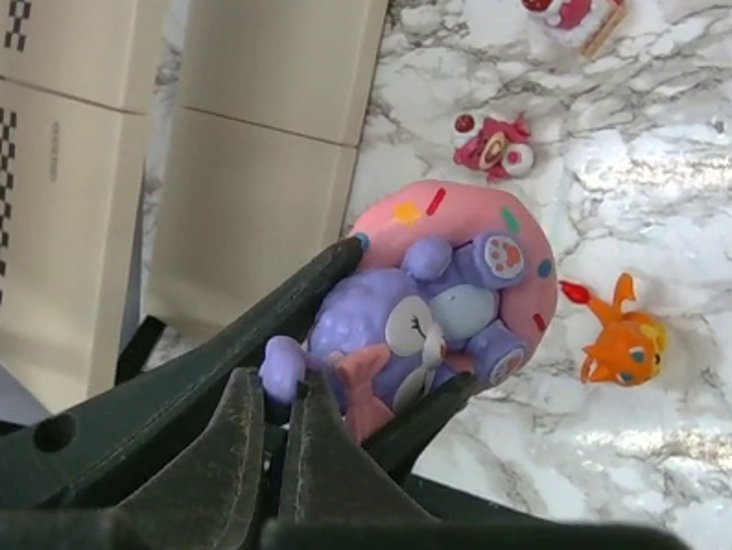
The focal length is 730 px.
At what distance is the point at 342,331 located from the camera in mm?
161

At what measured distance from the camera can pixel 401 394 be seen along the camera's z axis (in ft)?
0.525

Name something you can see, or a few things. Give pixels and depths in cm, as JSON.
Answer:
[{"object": "pink doughnut", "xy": [432, 312], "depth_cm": 17.5}]

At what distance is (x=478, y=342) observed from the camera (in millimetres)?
181

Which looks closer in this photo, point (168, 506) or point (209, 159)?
point (168, 506)

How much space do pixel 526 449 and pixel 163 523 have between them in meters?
0.494

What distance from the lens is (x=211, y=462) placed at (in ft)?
0.304

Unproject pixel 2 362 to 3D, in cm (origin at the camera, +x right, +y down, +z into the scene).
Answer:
(-30.3, 7.3, 58.2)

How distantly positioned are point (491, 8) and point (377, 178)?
15.9 cm

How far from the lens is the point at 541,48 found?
520mm

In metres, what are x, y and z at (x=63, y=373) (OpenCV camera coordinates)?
(-0.219, 0.071, 0.508)

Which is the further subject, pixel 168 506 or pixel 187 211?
pixel 187 211

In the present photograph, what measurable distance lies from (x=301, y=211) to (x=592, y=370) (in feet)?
0.958

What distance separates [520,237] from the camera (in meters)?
0.194

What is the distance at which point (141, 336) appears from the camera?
711 millimetres

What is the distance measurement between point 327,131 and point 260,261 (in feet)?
0.457

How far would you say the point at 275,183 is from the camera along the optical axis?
0.659 meters

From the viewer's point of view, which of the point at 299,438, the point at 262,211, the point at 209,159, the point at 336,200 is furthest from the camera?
the point at 209,159
